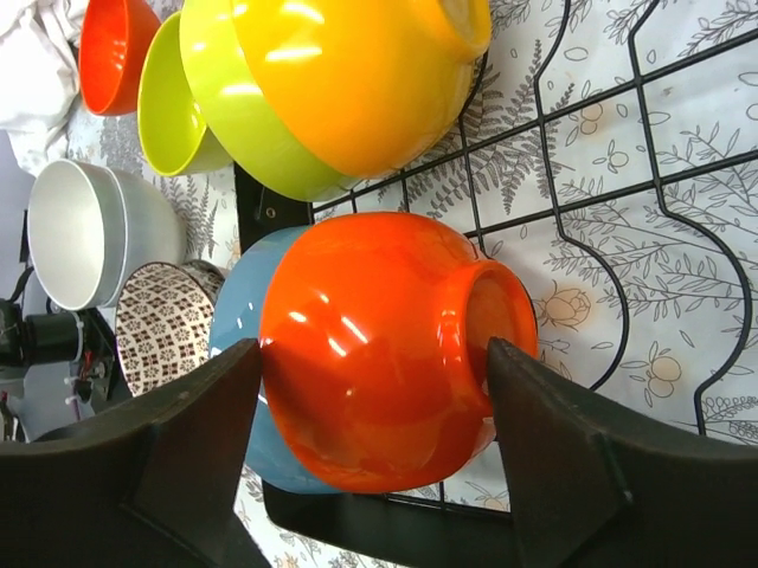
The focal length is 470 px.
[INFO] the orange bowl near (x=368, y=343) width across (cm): 7.7
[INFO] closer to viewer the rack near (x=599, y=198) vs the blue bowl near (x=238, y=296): blue bowl
